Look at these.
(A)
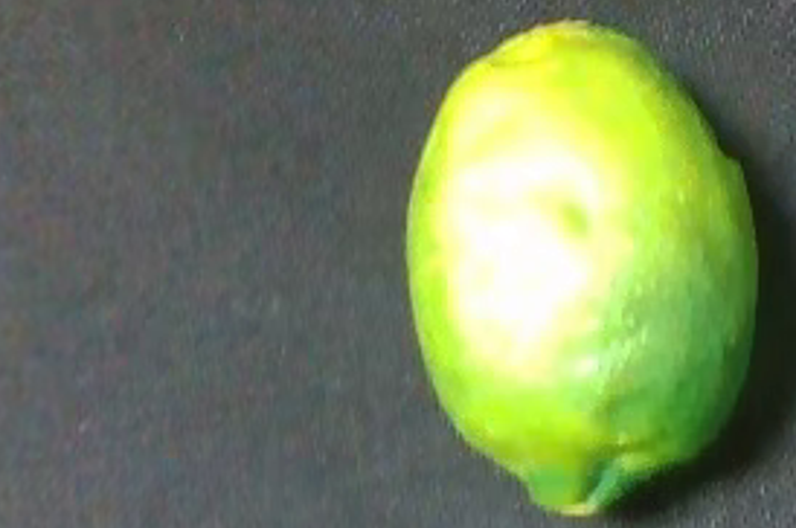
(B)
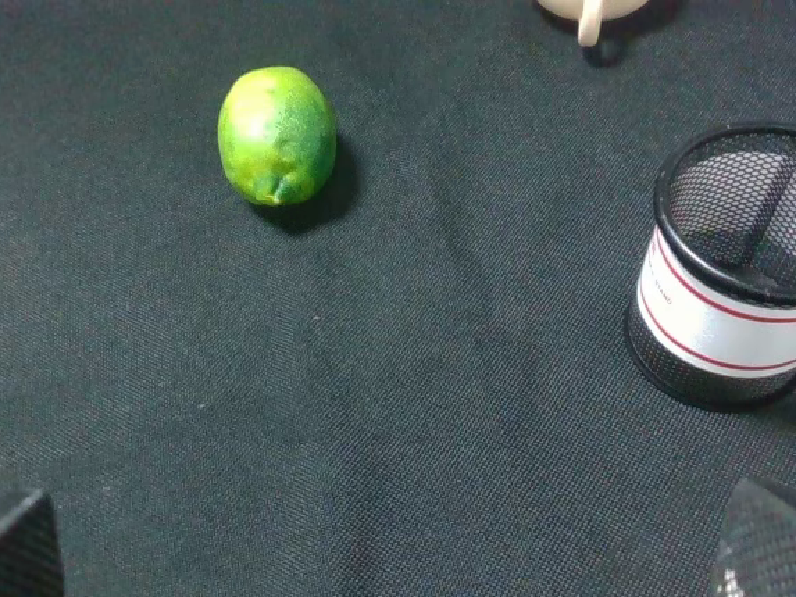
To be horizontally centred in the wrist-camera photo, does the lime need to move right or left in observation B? right
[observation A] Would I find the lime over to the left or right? right
